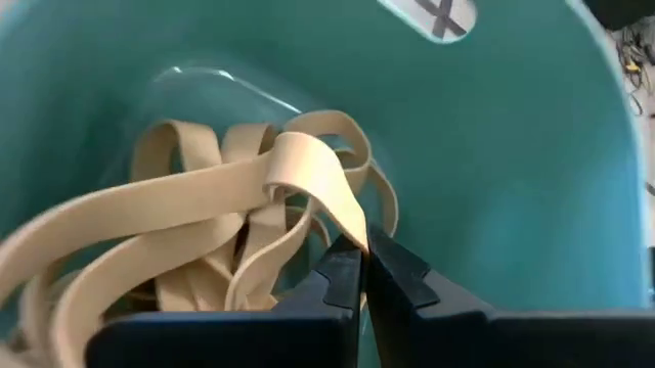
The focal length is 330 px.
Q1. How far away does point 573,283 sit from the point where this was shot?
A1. 11.7 cm

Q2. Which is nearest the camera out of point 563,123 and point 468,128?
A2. point 563,123

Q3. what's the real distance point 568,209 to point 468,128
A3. 5.4 cm

